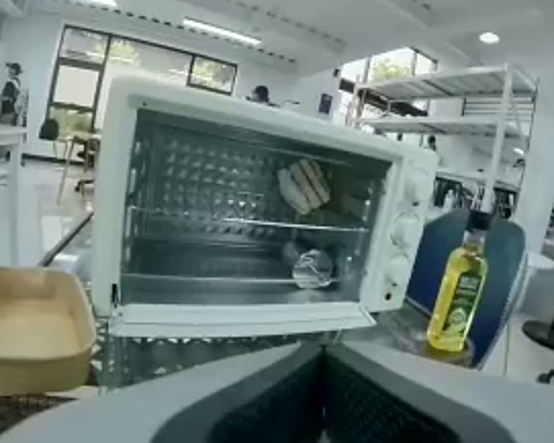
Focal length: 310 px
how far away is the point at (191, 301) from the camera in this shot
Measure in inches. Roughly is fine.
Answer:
Approximately 15 in
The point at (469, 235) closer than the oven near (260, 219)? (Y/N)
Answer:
Y
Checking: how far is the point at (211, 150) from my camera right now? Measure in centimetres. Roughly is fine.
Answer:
Approximately 55 cm
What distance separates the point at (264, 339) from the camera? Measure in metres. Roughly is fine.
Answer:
Approximately 0.39 m
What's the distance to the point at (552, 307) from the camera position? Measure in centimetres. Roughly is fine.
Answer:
Approximately 203 cm
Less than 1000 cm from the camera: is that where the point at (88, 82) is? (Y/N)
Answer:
Y
